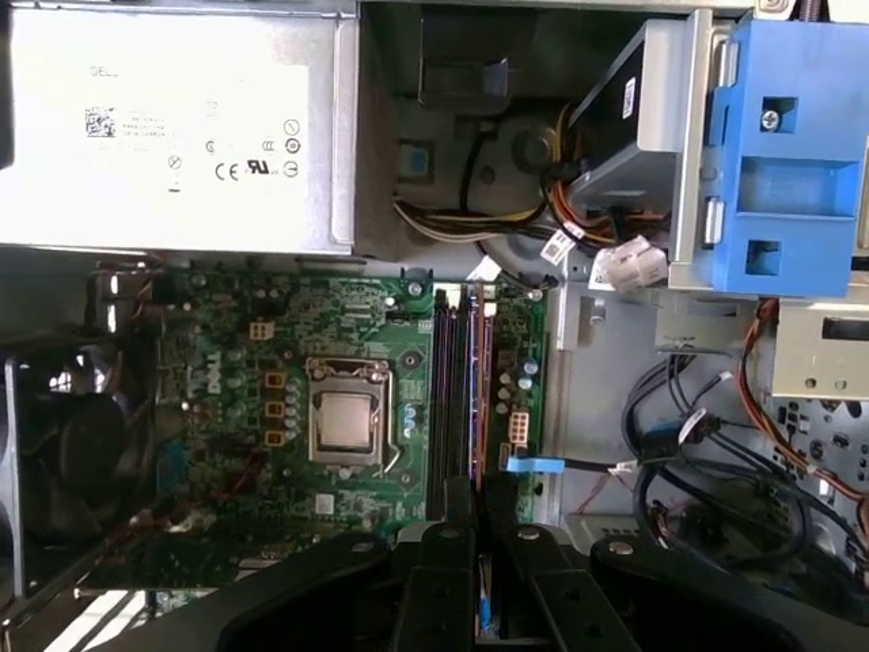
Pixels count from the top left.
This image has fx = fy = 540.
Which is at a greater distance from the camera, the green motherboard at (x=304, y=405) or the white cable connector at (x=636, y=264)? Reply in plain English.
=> My answer is the green motherboard.
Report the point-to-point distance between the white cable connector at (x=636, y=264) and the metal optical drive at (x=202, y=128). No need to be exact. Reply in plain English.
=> 16 cm or so.
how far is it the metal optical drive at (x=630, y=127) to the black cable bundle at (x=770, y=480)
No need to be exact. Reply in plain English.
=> About 23 cm apart.
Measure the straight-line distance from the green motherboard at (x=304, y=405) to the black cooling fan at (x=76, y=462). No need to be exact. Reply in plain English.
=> ~13 cm
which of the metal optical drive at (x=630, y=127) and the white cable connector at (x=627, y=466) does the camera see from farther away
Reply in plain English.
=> Looks like the white cable connector.
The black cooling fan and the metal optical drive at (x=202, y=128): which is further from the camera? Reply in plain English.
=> The black cooling fan, I'd say.
